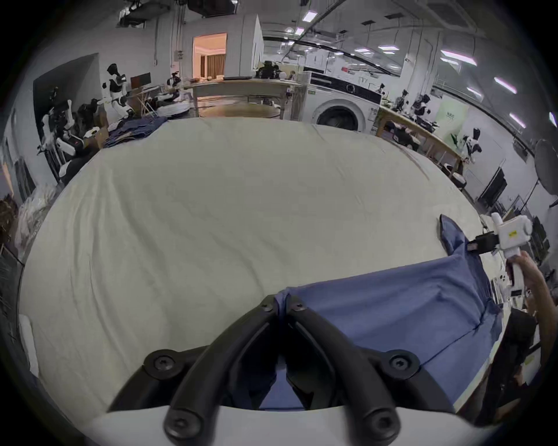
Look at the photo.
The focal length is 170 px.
distance from camera to the spot at [362, 212]: 301 mm.
the spot at [155, 198] observed depth: 254 mm.
the spot at [399, 179] camera distance: 438 mm.
the spot at [285, 141] depth from viewpoint: 476 mm.
the spot at [370, 158] range from camera: 498 mm.
